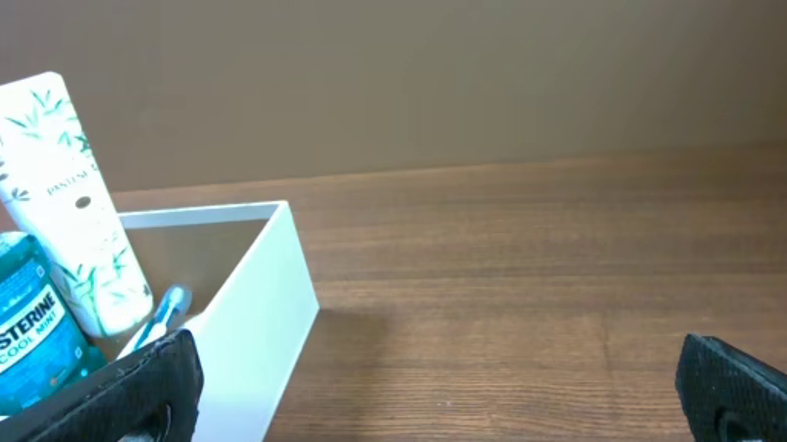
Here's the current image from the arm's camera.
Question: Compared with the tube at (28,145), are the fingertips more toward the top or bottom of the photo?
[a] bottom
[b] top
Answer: [a]

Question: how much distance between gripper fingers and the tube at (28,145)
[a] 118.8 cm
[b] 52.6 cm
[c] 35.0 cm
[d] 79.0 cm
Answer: [c]

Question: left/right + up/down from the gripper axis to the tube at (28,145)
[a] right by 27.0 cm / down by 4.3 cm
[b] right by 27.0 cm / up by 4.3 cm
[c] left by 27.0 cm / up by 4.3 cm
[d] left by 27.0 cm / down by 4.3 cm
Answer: [d]

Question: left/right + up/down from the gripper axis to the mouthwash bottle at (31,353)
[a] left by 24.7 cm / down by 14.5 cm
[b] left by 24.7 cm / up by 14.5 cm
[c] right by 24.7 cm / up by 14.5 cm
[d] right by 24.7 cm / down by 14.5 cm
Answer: [a]

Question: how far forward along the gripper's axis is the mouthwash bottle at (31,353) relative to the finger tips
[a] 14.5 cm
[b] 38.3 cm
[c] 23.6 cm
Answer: [a]

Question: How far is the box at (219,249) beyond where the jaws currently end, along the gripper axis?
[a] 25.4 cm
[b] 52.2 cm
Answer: [a]

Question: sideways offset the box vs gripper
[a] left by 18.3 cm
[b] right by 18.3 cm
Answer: [a]

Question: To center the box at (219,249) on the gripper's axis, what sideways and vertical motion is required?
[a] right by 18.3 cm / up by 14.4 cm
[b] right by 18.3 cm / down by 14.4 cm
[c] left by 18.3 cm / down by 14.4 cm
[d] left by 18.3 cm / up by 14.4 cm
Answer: [c]

